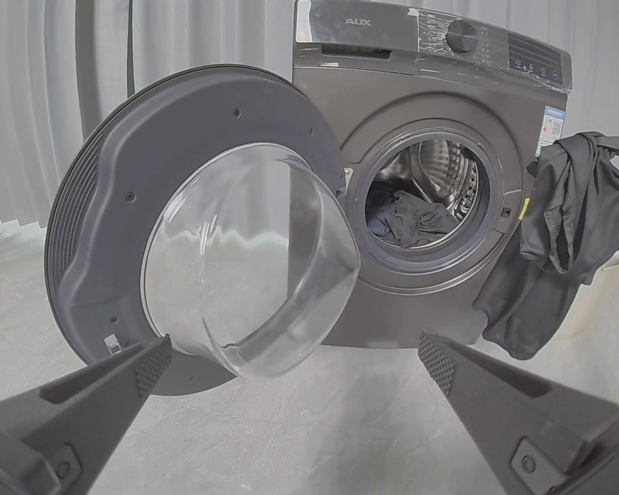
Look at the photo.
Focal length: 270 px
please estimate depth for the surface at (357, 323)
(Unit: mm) 706
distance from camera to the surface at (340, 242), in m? 0.387
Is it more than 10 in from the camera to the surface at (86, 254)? no
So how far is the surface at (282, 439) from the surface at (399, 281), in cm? 45.8
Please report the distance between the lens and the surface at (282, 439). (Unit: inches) 21.4
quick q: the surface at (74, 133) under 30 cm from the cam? no
